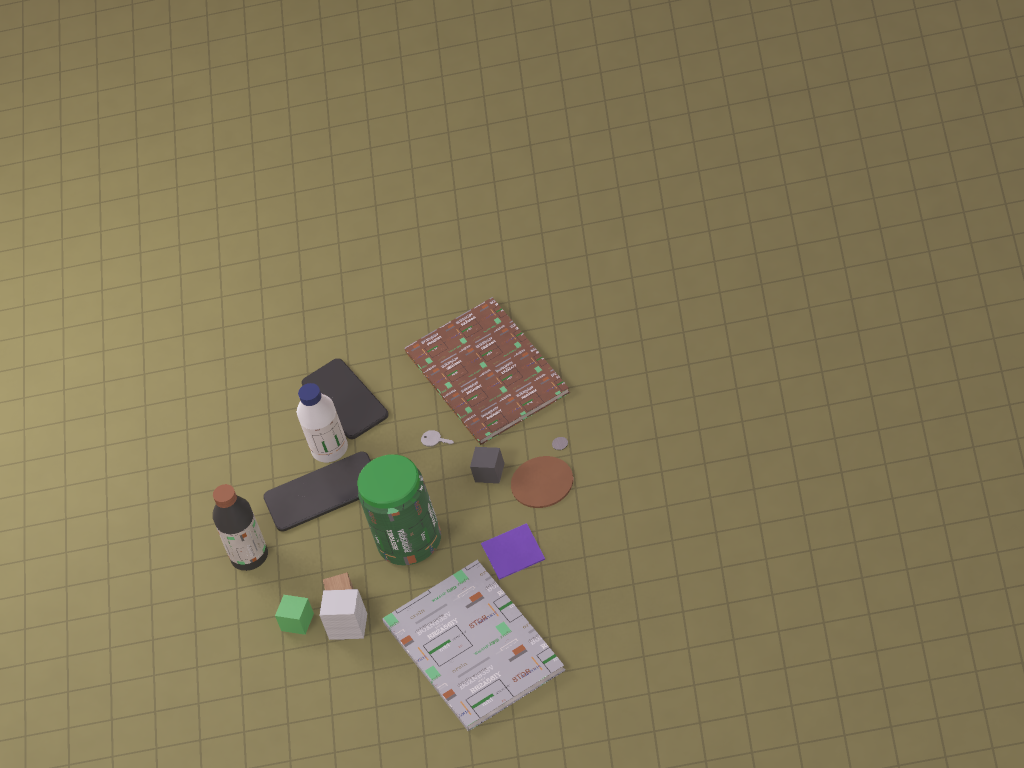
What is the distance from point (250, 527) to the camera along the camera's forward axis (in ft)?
15.954

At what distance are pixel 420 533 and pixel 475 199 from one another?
0.657 meters

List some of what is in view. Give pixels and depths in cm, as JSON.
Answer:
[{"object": "phone", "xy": [348, 398], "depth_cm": 506.9}, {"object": "book", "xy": [473, 645], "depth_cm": 475.0}]

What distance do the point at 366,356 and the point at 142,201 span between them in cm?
50.6

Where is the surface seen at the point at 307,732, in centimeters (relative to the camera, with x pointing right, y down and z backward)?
(-26.9, 45.8, -472.7)

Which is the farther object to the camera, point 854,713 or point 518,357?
point 518,357

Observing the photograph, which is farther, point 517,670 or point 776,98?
point 776,98

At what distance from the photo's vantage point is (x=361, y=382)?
5084 mm

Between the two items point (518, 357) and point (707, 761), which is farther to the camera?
point (518, 357)

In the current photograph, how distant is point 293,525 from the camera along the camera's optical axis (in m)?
4.945

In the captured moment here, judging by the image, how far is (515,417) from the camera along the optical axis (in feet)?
16.358

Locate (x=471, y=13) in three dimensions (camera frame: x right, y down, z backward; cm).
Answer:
(-6.2, -56.9, -552.8)

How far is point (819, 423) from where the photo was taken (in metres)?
4.890

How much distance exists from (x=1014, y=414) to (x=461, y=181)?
0.948m

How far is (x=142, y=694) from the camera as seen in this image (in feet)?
15.808

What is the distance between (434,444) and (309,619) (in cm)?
32.5

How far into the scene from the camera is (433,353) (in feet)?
16.697

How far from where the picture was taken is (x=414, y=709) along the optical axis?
471.7cm
